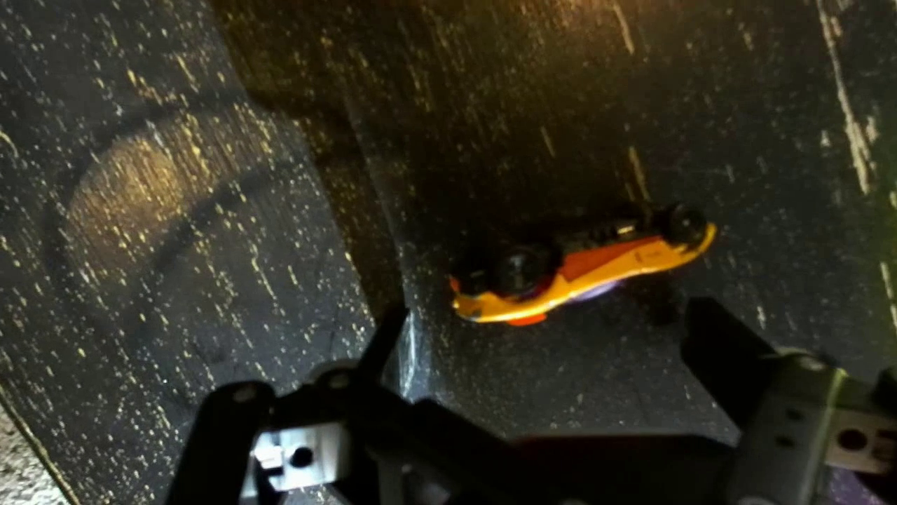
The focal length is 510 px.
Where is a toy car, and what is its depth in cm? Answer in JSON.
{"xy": [558, 268], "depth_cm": 14.7}
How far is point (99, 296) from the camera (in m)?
0.143
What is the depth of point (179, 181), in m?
0.140
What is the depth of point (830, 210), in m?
0.167
